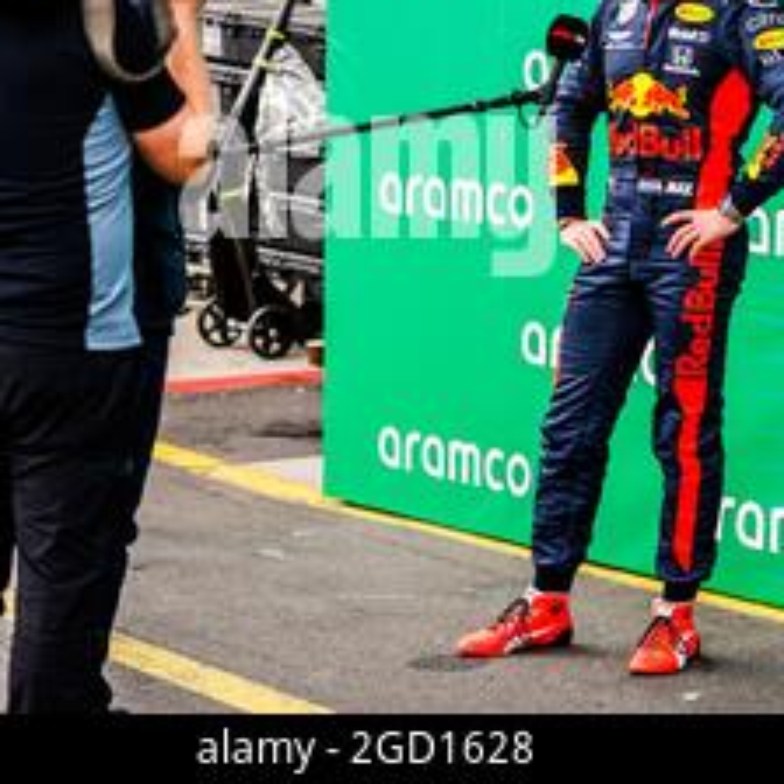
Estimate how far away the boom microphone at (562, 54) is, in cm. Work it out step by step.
Edge pixels: (572, 14), (546, 104)
Actual size across the view ≈ 24.7 cm
Size in the image = √((572 - 546)² + (104 - 14)²) = 94 px
Focal length ≈ 2830 px
Depth = focal length × actual size / size in the image = 2830 × 24.7 / 94 = 743.6 cm
